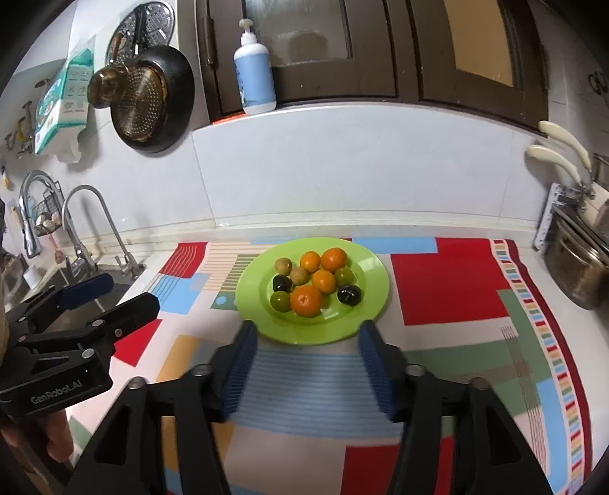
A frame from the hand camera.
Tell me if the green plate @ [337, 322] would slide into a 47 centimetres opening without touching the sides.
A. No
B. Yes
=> B.
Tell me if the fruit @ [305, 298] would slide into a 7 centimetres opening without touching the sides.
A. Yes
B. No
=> A.
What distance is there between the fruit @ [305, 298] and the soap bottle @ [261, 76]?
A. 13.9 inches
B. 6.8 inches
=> A.
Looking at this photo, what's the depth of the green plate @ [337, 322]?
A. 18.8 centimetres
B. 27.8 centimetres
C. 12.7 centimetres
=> B.
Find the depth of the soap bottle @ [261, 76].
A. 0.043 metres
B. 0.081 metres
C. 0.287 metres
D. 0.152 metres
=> C.
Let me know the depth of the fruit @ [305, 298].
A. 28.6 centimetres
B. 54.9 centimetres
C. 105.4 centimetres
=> A.
